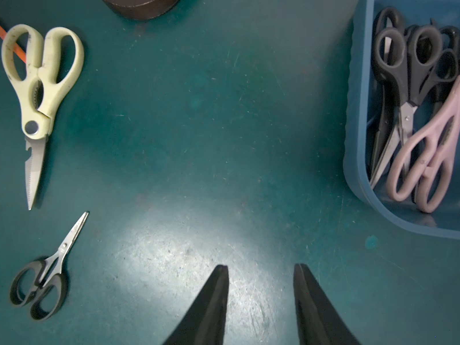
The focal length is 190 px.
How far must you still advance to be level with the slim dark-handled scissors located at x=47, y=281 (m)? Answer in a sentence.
Ignoring sideways offset, the slim dark-handled scissors located at x=47, y=281 are ahead of the fingertips along the gripper's pointing direction by 0.077 m.

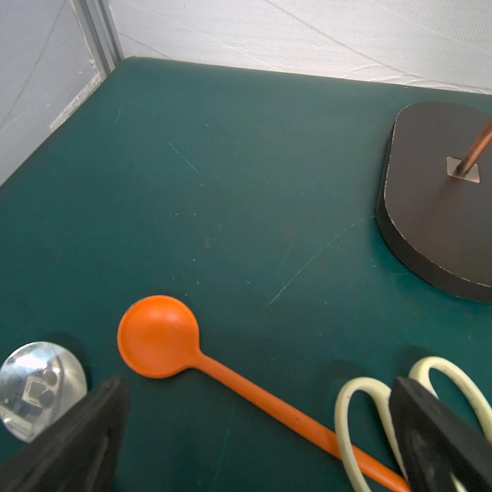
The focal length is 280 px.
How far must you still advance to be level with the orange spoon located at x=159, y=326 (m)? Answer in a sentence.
Ignoring sideways offset, the orange spoon located at x=159, y=326 is ahead of the fingertips along the gripper's pointing direction by 0.055 m.

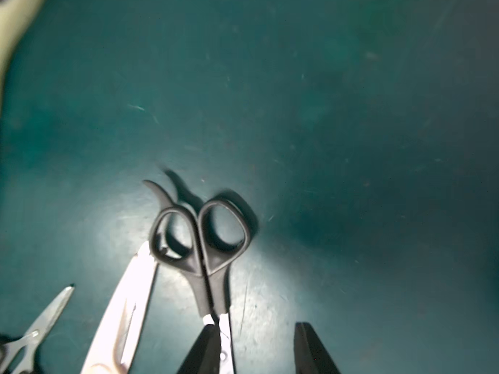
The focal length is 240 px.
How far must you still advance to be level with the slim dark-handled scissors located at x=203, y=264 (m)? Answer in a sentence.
Ignoring sideways offset, the slim dark-handled scissors located at x=203, y=264 are ahead of the fingertips along the gripper's pointing direction by 0.047 m.

